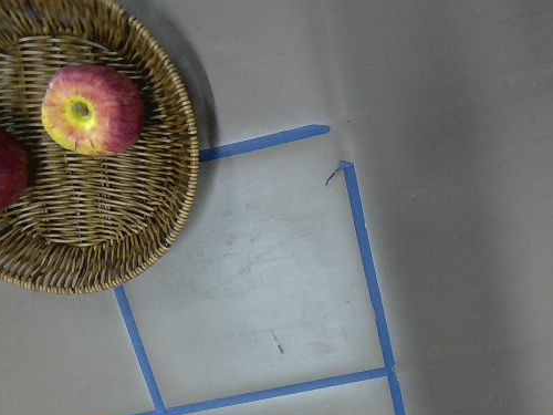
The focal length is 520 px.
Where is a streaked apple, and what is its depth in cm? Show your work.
Location: (92, 104)
Endpoints: (88, 154), (97, 65)
Apparent size = sqrt((97 - 88)^2 + (154 - 65)^2) = 89 px
Actual size ≈ 6.6 cm
Distance = focal length * actual size / apparent size = 520 * 6.6 / 89 = 38.6 cm
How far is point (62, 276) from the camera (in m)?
0.463
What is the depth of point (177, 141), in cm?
43.8
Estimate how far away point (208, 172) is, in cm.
46.1
